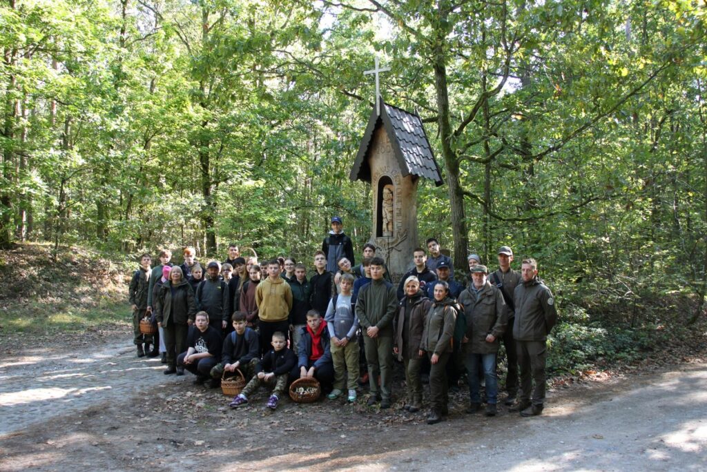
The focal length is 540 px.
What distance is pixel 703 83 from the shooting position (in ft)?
38.3

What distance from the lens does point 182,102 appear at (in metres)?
18.6

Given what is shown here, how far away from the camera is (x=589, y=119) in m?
9.15

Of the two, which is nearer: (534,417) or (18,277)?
(534,417)

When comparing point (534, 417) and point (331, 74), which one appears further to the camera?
point (331, 74)

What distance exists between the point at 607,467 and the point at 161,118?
16672 millimetres

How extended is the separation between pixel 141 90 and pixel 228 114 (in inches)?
115

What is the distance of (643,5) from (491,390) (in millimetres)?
6982

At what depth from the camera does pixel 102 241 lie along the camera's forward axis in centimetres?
1677

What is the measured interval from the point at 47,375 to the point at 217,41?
6.44 meters

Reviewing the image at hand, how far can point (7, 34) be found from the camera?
12.1 metres

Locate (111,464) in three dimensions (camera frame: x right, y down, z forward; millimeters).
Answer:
(-2337, 2210, 5195)

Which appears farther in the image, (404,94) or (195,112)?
(195,112)

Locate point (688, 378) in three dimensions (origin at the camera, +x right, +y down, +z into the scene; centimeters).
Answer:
(514, 219, 827)

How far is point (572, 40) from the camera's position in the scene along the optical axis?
873cm

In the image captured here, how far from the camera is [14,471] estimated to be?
4.96m

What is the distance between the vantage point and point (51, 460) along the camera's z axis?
523 cm

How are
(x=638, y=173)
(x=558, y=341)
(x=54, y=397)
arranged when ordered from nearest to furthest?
(x=54, y=397), (x=558, y=341), (x=638, y=173)

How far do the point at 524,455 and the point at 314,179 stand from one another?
1703cm

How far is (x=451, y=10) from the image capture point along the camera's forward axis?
28.0 ft

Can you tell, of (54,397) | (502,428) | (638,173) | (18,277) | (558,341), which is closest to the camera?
(502,428)

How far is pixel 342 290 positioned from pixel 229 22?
12.1m

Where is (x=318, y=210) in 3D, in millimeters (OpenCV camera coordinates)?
(-1197, -889, 18469)
